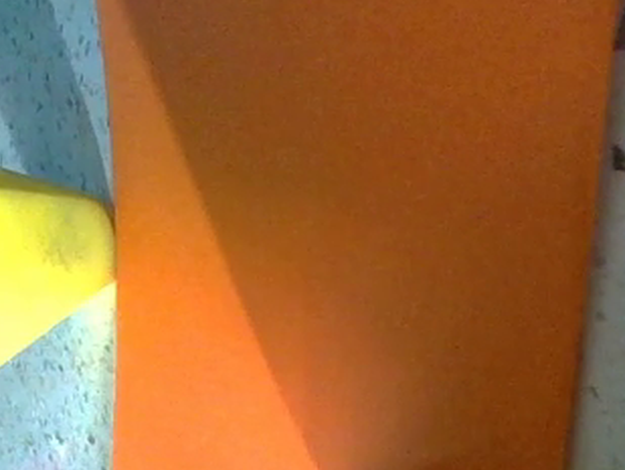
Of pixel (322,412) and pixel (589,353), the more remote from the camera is pixel (322,412).
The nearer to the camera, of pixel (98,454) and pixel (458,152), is pixel (458,152).
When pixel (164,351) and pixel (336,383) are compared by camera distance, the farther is pixel (164,351).
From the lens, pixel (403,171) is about 0.078 meters away.
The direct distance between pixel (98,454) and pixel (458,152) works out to 0.130 meters.
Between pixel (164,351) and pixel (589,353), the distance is 0.082 meters.
